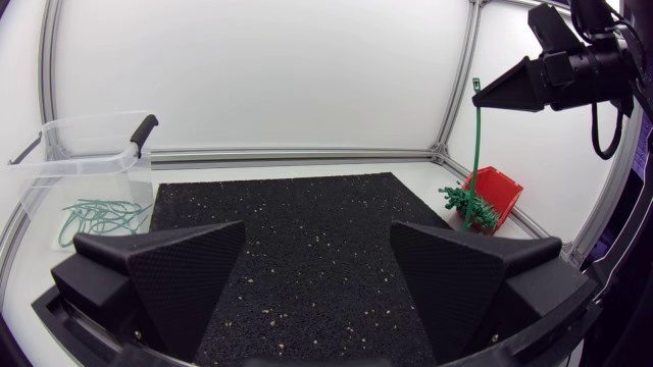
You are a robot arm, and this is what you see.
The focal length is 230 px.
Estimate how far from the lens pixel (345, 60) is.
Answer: 58.0 cm
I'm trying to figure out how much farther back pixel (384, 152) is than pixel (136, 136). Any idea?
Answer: 52.7 cm
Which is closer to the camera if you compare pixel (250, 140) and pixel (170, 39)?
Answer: pixel (170, 39)
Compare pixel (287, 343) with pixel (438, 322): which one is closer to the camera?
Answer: pixel (438, 322)
